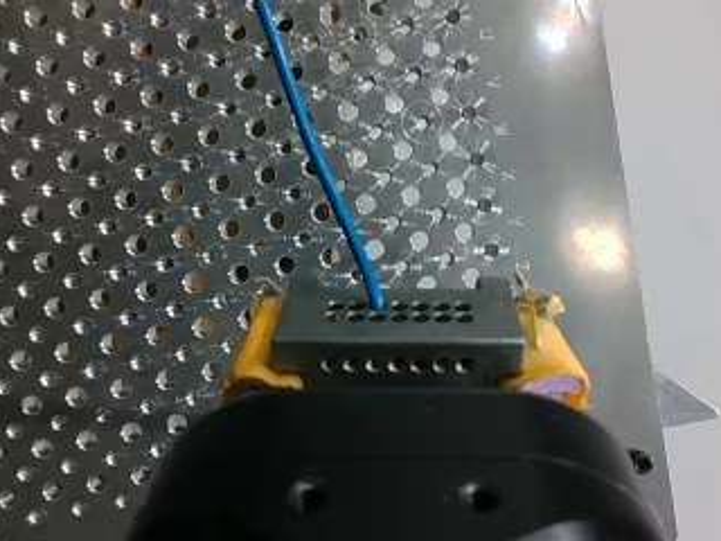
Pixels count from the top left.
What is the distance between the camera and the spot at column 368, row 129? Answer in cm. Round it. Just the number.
30

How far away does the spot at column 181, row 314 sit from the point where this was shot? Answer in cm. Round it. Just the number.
31

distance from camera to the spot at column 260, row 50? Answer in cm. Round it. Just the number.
30

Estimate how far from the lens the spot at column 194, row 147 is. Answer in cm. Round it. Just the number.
30

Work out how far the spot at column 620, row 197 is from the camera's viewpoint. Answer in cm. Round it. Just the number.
30

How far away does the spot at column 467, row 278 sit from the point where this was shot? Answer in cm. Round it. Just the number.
31

